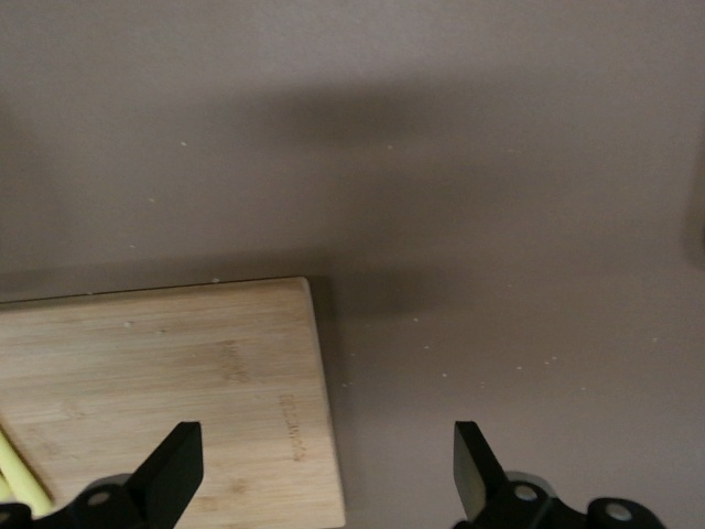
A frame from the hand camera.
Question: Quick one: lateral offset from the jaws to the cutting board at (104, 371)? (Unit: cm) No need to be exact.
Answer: 16 centimeters to the left

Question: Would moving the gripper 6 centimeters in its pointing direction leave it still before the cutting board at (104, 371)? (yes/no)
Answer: yes

